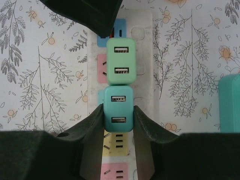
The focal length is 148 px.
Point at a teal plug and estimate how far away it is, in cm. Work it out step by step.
Pixel: (118, 98)
Edges: (118, 85), (118, 132)
Size in the image = 132 - 85 = 47 px
True size: about 3.9 cm
Distance = focal length * true size / size in the image = 148 * 3.9 / 47 = 12.3 cm
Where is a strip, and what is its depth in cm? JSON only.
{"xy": [144, 56], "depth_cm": 17.4}
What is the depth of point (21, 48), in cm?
19.2
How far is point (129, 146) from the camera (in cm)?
17.1
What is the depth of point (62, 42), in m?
0.196
